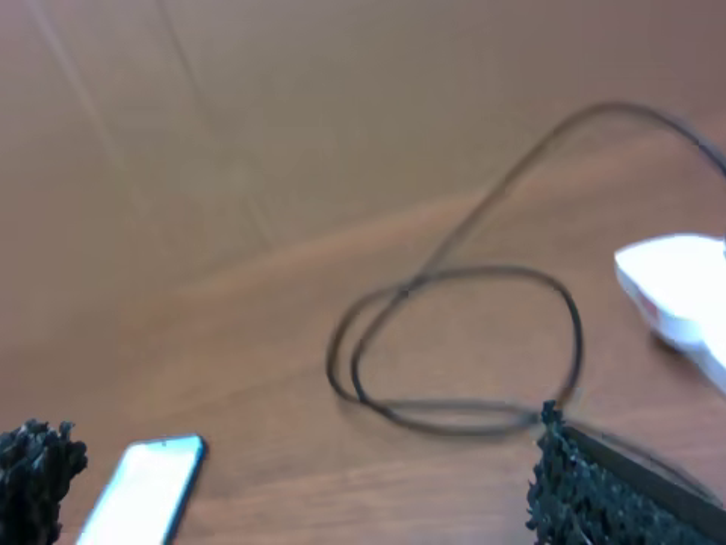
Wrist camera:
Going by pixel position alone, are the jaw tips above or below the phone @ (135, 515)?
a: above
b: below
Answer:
a
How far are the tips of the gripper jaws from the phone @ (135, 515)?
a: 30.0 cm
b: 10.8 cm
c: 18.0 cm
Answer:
a
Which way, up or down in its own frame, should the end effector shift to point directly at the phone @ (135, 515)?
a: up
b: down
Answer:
b
